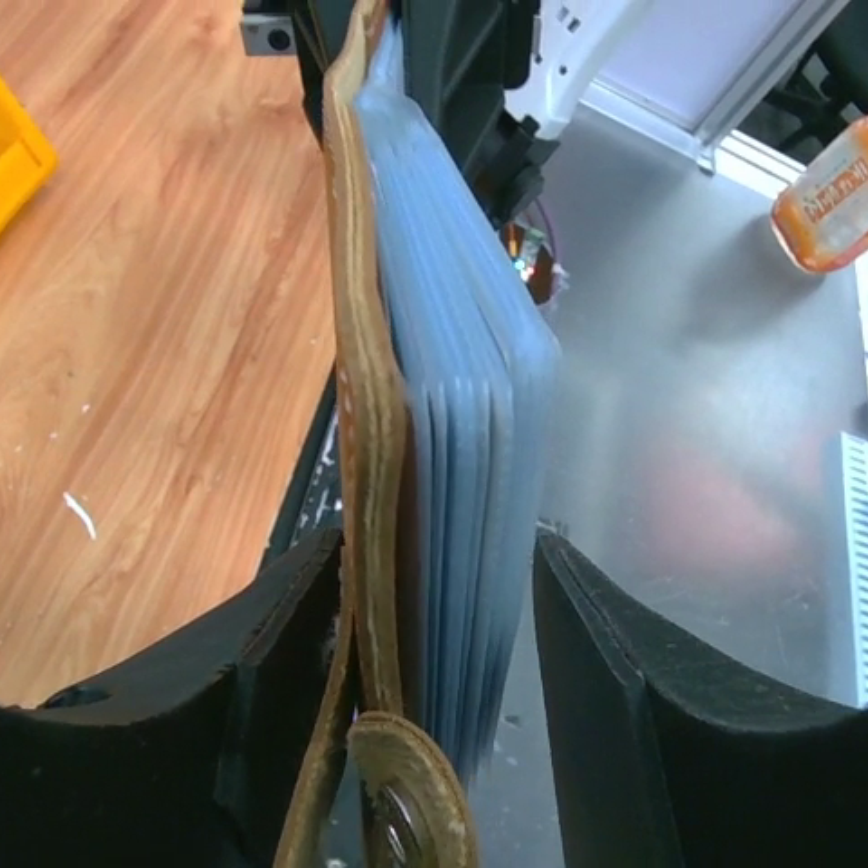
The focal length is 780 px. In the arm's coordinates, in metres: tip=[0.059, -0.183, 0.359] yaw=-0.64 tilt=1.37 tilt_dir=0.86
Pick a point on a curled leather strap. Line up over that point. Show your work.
Curled leather strap: at (405, 769)
Going straight down, the gripper lands at: (229, 741)
Error right in the picture: about -0.017 m, ignoring height (the point only appears right of the landing spot because of the viewpoint)
Error up in the picture: about -0.045 m
Picture right, in the arm's axes = (cos(yaw), sin(yaw)) = (cos(-0.64), sin(-0.64)) = (0.802, -0.597)
Picture up, in the arm's axes = (-sin(yaw), cos(yaw)) = (0.597, 0.802)
Move = error right * picture right + error up * picture up = -0.017 * (0.802, -0.597) + (-0.045) * (0.597, 0.802) = (-0.040, -0.026) m
Target = tip + move = (0.059, -0.183) + (-0.040, -0.026) = (0.019, -0.209) m
Distance to move = sqrt((-0.040)^2 + (-0.026)^2) = 0.048 m
Already lined up (within 0.02 m)? 0.048 >= 0.02, so no
